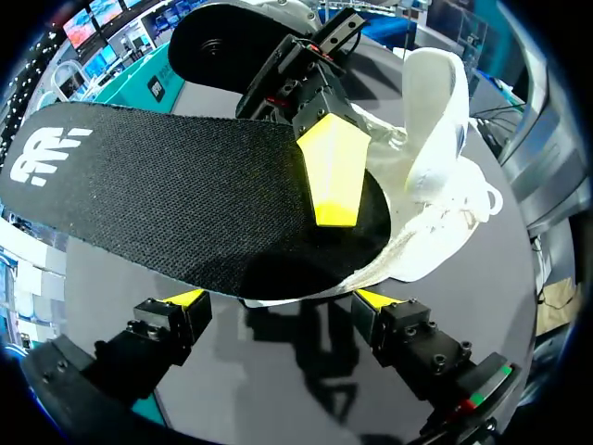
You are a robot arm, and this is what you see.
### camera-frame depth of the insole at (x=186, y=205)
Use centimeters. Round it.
Approx. 5 cm

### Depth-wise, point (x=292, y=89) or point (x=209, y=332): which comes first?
Point (x=292, y=89)

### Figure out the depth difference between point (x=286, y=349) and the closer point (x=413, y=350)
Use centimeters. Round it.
Approx. 11 cm

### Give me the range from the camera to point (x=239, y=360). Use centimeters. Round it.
Approx. 15 cm

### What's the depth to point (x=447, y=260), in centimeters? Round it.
Approx. 16 cm

